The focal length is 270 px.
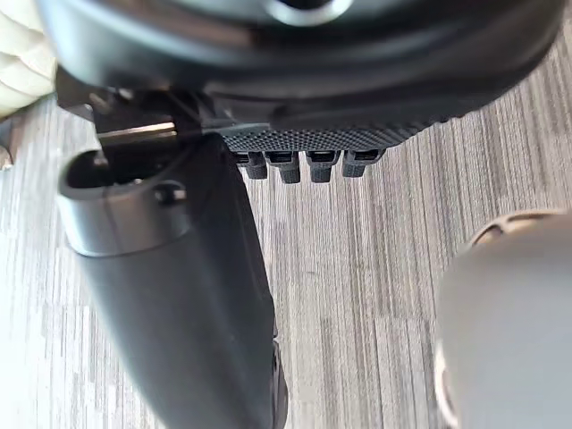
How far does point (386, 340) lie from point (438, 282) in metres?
0.161

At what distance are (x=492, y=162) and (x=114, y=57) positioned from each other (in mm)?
644

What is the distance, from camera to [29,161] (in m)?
1.207

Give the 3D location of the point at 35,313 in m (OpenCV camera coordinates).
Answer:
(-1.022, 0.377, 1.054)

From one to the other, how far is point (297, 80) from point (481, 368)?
10.9 cm

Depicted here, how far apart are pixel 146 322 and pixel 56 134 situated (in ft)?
4.971

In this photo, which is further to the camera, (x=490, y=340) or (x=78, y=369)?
(x=78, y=369)

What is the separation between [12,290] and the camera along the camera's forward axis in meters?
1.141

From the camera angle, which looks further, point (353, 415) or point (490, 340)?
point (353, 415)

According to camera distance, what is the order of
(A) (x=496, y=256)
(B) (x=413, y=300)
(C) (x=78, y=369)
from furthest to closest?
(C) (x=78, y=369)
(B) (x=413, y=300)
(A) (x=496, y=256)

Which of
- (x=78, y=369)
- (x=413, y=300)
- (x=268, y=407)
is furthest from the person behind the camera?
(x=78, y=369)

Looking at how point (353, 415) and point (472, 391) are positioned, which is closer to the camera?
point (472, 391)

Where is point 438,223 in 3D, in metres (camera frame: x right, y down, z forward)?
(0.298, 0.011, 0.548)

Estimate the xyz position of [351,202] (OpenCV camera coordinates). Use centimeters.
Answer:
(13.9, -3.7, 62.4)

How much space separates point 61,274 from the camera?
1014 millimetres

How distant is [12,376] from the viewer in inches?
42.56

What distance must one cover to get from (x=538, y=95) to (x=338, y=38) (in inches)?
26.89

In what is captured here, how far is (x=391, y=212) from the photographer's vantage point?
58.7cm

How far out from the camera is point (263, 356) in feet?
0.233

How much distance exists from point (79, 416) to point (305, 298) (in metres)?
0.921

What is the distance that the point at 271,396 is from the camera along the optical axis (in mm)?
74

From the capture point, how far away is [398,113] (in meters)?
0.060

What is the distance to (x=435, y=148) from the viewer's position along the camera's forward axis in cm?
56.6
